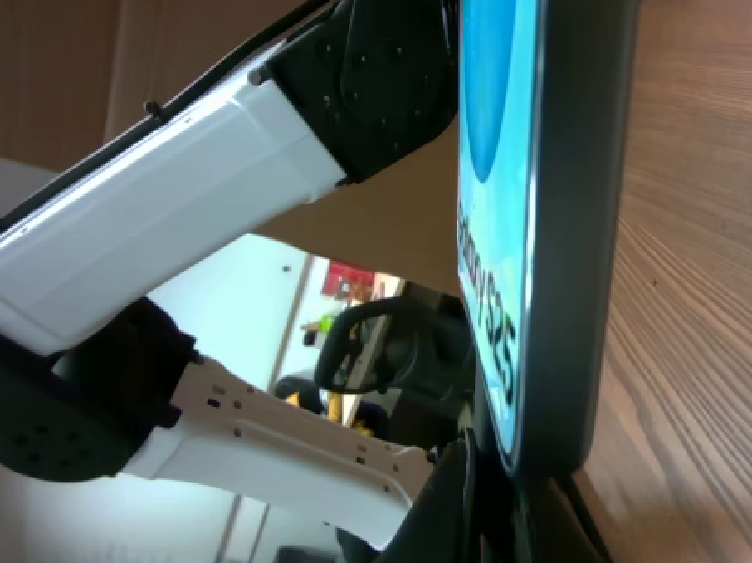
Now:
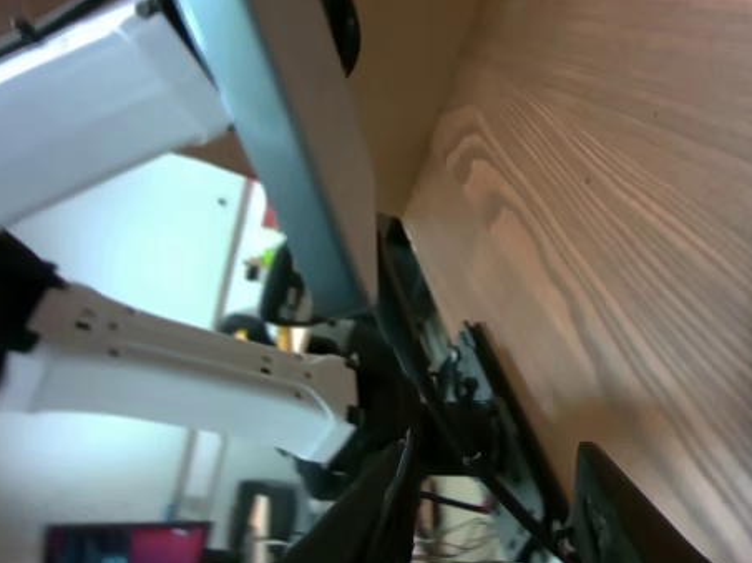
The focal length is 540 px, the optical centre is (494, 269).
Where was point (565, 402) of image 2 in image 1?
[633, 505]
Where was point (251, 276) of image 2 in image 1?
[309, 341]
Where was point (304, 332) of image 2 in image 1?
[355, 399]
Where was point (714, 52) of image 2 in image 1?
out of view
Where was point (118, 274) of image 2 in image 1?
hidden
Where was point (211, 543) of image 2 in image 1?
out of view
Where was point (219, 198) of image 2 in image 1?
[284, 266]
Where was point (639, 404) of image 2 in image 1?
[713, 516]
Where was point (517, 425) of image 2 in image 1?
[583, 525]
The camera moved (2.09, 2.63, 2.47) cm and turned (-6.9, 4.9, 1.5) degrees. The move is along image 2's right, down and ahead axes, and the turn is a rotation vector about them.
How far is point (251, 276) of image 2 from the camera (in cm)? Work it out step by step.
In image 1: (309, 341)
Lens distortion: small
With the camera's turn undone = (309, 341) rotated by (6.9, -4.9, -1.5) degrees = (259, 282)
Parallax in x = 259 - 251 = 8 px, too small to triangulate
Depth ≈ 224.4 cm
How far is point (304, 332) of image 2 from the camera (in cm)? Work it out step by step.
In image 1: (355, 399)
Lens distortion: small
With the camera's turn undone = (355, 399) rotated by (6.9, -4.9, -1.5) degrees = (311, 338)
Parallax in x = 311 - 304 = 7 px, too small to triangulate
Depth ≈ 208.2 cm
